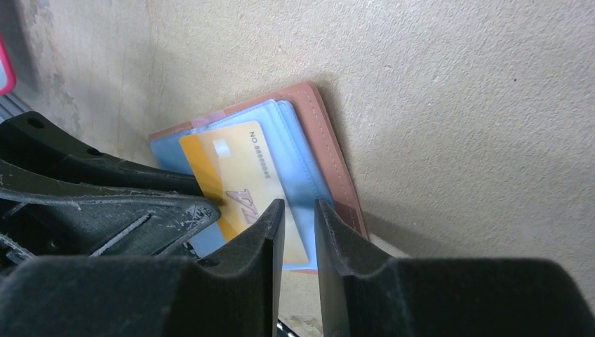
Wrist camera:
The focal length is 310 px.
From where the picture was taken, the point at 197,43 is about 0.166 metres away.
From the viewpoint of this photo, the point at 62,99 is 0.312 metres away.
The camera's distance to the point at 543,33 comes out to 0.084 metres.
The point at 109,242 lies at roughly 0.160 metres from the camera.
